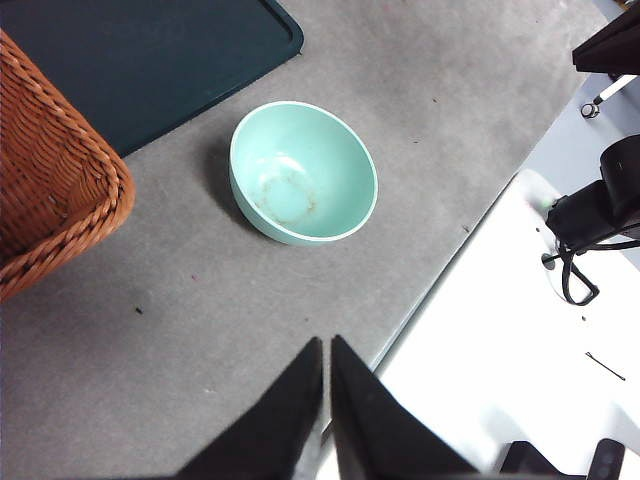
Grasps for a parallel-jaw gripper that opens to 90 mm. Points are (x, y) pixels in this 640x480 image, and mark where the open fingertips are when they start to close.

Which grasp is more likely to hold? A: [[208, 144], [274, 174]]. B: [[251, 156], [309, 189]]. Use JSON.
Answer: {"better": "A", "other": "too_narrow"}

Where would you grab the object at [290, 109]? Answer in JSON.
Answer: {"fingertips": [[310, 214], [332, 269]]}

